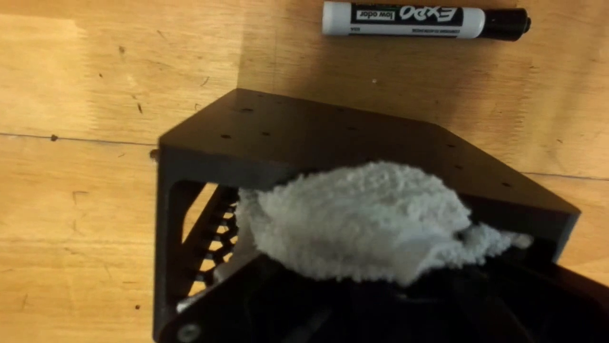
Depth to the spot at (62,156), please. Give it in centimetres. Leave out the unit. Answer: 24.5
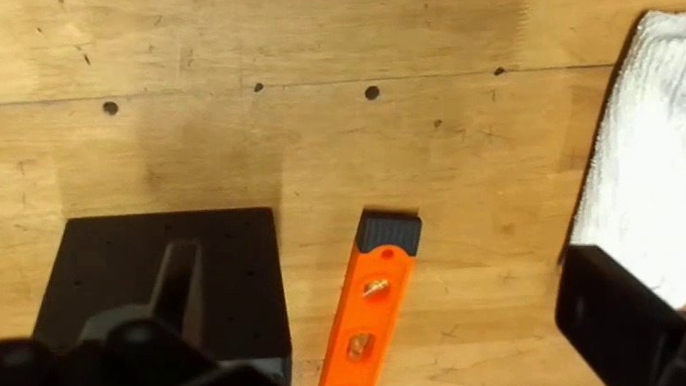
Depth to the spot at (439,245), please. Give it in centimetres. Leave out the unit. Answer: 49.2
